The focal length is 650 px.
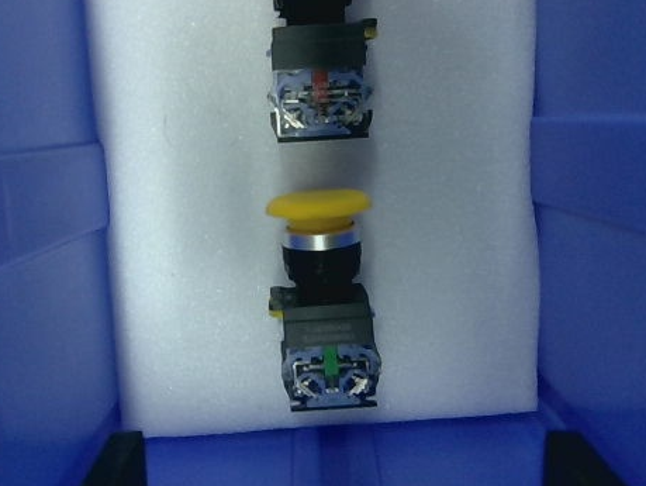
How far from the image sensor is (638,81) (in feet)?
0.59

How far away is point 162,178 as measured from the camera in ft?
0.84

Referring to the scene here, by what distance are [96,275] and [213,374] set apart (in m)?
0.06

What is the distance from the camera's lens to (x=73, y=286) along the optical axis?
0.23 metres

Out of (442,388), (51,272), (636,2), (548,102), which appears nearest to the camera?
(636,2)

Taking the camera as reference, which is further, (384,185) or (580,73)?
(384,185)

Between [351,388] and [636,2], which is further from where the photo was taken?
[351,388]

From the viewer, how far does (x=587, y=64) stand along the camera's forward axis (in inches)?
8.22

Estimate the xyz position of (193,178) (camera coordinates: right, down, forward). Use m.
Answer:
(-0.051, -0.026, 0.257)

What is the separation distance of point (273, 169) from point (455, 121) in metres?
0.07

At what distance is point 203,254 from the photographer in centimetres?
26.2

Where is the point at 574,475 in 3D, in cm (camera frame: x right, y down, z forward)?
(4.9, 4.6, 13.3)

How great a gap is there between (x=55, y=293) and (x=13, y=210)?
0.04 metres

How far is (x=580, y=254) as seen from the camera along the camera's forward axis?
22.5 centimetres

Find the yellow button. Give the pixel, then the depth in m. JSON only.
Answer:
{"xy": [320, 293], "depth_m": 0.238}

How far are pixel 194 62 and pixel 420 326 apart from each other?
0.14 meters

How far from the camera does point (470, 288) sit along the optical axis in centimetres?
26.5

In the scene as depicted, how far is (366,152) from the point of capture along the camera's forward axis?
25.6 cm

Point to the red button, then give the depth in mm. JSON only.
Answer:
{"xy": [315, 40], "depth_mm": 218}
